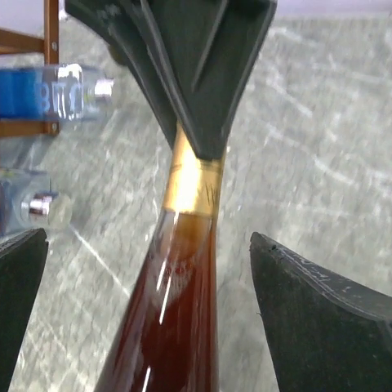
<question>Say the depth of pixel (x=236, y=124).</question>
<answer>~417 mm</answer>
<question>Quick one: pixel (x=348, y=218) or pixel (x=279, y=47), which is farther out from the camera?</question>
<answer>Pixel (x=279, y=47)</answer>
<question>Which sits closer to the camera, pixel (x=184, y=360) or pixel (x=92, y=223), in this frame?</question>
<answer>Pixel (x=184, y=360)</answer>
<question>What's the distance from my viewpoint to pixel (x=313, y=347)?</question>
<answer>~91 mm</answer>
<question>I'm wondering how far pixel (x=348, y=218) is from pixel (x=184, y=360).</question>
<answer>~226 mm</answer>
<question>Taking depth into account, what's the distance between pixel (x=92, y=223) and pixel (x=279, y=47)?</question>
<answer>~337 mm</answer>
